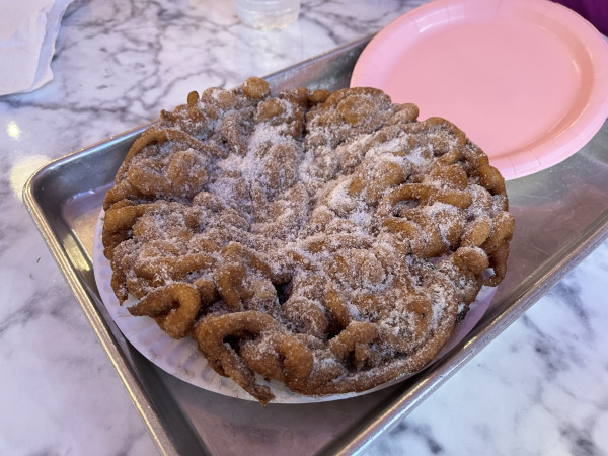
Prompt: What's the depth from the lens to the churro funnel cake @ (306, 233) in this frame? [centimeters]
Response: 39.1 cm

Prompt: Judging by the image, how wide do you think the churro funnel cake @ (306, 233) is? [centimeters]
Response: 21.5 cm

